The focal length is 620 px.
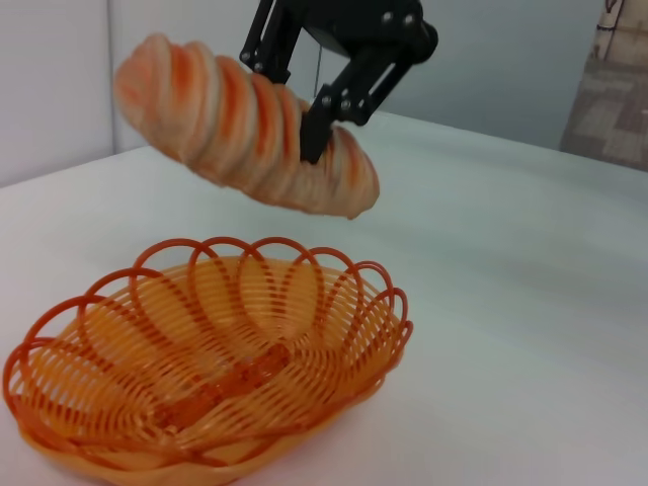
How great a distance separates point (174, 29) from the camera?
0.595 metres

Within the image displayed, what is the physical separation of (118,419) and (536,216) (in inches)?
16.31

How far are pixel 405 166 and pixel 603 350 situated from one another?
32.4 cm

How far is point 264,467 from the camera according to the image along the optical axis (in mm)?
253

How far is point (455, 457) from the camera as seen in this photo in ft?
0.889

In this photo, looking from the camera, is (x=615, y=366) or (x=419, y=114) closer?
(x=615, y=366)

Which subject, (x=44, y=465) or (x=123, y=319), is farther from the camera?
(x=123, y=319)

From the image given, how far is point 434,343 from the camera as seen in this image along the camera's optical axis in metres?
0.350

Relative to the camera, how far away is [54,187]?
49.0 centimetres

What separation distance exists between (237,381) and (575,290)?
0.852 feet

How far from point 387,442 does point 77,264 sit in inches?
8.81

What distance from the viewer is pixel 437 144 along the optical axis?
73.5 cm

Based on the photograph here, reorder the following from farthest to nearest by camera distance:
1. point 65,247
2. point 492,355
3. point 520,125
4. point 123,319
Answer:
point 520,125
point 65,247
point 492,355
point 123,319

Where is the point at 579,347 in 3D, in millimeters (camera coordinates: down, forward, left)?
(60, 363, -153)

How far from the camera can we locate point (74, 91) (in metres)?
0.513

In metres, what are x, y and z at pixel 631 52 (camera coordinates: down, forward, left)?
(-1.035, 3.320, -1.674)

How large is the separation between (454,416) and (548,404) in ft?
0.175

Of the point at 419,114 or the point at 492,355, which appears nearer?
the point at 492,355

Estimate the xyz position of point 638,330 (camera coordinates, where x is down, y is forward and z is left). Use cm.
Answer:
(5.3, 38.9, -20.1)

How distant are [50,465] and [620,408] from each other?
0.876 ft

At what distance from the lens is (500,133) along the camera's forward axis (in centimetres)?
83.0

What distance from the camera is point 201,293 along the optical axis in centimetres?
31.7

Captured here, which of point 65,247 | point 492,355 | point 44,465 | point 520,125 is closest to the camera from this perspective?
point 44,465
